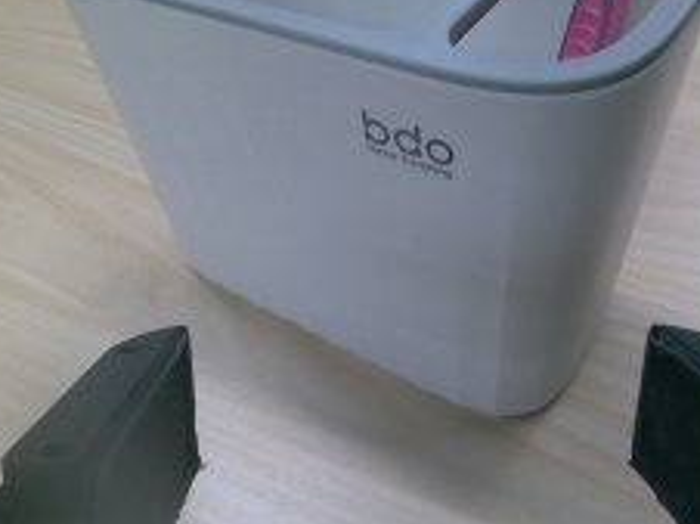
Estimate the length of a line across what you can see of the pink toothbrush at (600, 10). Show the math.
Actual size ≈ 1.1 cm
Endpoints: (578, 3), (625, 18)
Size in pixels = √((625 − 578)² + (18 − 3)²) = 49 px
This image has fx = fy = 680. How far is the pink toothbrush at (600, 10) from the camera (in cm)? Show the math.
Depth = focal length × actual size ÷ size in pixels = 680 × 1.1 ÷ 49 = 15.3 cm
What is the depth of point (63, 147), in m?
0.308
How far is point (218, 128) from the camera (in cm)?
16.4
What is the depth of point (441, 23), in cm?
12.1
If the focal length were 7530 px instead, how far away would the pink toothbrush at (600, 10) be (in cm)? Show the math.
Depth = focal length × actual size ÷ size in pixels = 7530 × 1.1 ÷ 49 = 169.0 cm
